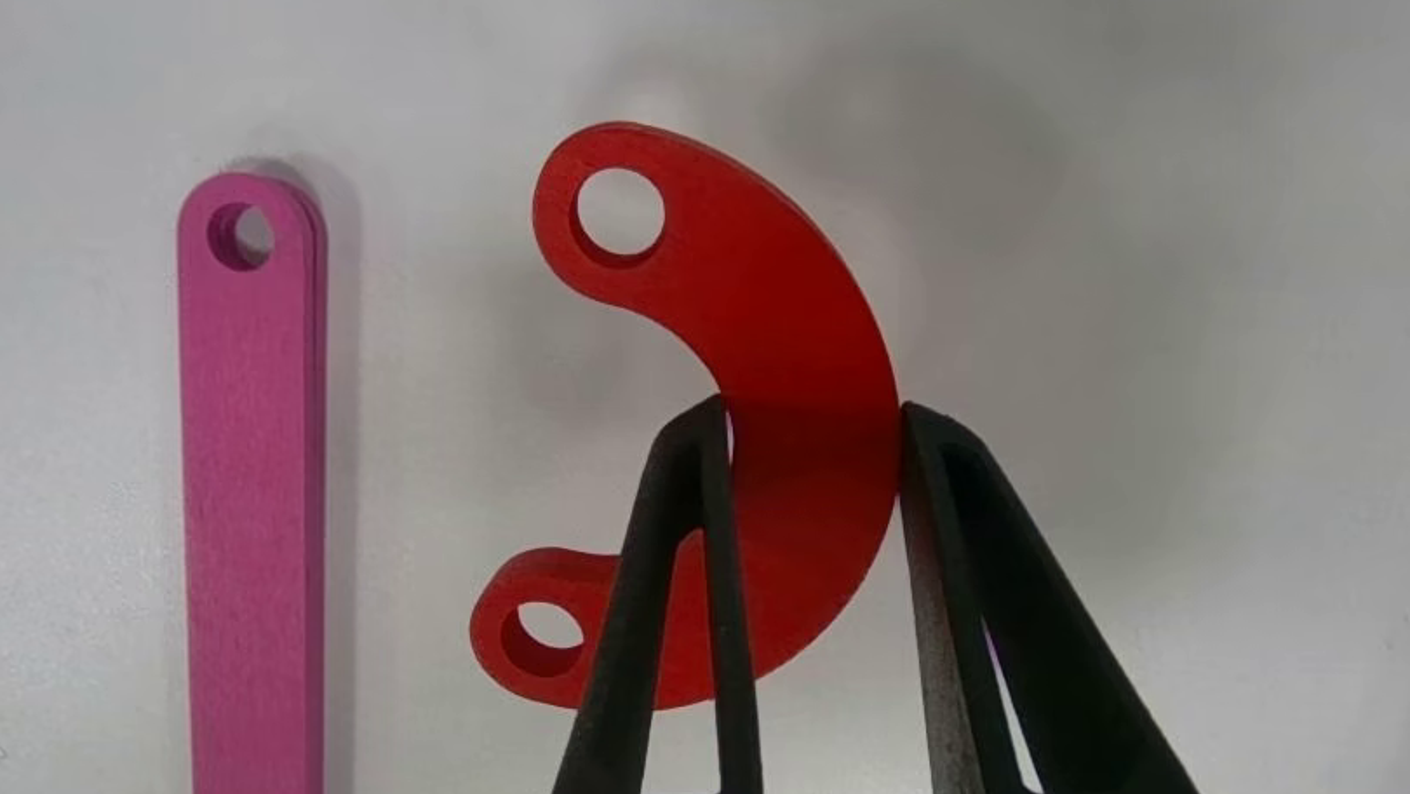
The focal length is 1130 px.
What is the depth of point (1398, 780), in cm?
16.9
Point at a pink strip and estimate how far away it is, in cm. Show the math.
Pixel: (249, 319)
Edges: (187, 588), (322, 588)
Apparent size = 322 - 187 = 135 px
True size: about 2.0 cm
Distance from the camera = focal length * true size / apparent size = 1130 * 2.0 / 135 = 16.7 cm
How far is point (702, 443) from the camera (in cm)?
11.8
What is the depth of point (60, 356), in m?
0.16
